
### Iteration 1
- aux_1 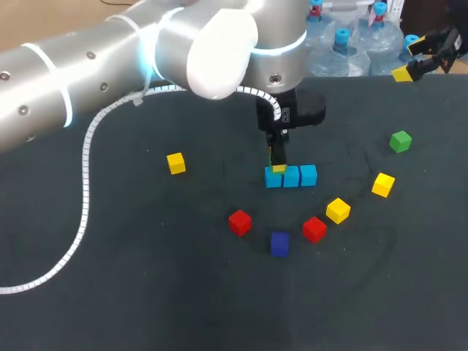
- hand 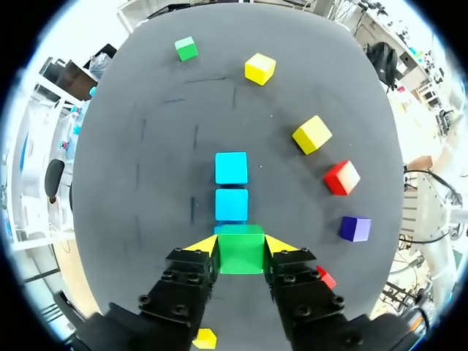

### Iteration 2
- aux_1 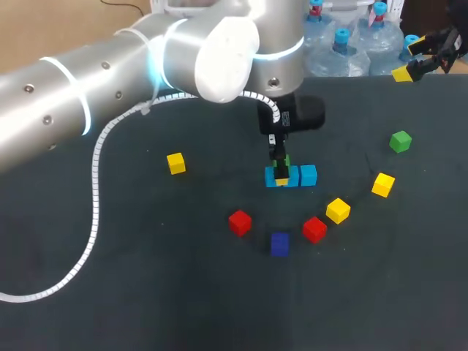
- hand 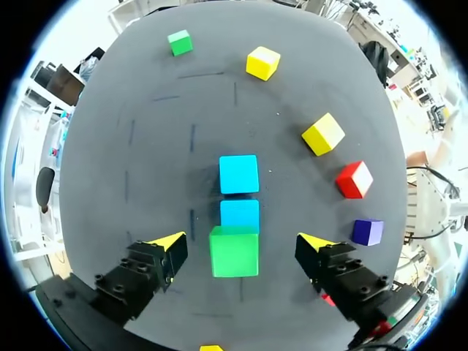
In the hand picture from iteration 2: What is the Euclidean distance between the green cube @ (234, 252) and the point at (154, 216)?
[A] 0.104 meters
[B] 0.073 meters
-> A
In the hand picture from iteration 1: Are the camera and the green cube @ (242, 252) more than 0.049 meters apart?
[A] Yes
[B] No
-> A
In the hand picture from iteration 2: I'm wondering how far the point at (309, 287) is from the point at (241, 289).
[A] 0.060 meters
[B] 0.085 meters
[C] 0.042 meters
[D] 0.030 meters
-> B
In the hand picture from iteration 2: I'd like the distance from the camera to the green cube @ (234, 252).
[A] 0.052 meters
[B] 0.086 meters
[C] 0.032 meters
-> B
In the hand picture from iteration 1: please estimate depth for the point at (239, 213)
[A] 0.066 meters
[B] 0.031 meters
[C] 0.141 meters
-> C
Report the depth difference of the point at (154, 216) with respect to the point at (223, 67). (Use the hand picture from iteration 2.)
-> -0.024 meters
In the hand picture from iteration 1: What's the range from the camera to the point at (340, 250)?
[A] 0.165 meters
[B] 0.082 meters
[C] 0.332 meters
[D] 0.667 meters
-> A
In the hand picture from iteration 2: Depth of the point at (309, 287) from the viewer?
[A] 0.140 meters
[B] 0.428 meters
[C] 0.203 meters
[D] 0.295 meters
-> A
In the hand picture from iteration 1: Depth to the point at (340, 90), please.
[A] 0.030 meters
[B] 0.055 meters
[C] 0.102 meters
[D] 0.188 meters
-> D
